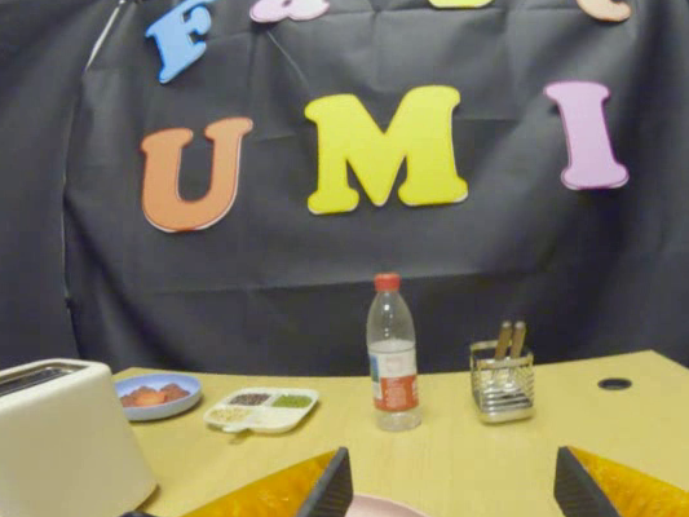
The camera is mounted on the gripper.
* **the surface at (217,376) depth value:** 84.3 centimetres
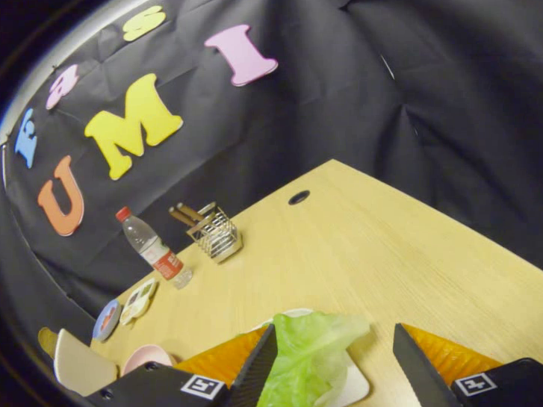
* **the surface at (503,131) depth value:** 35.3 centimetres
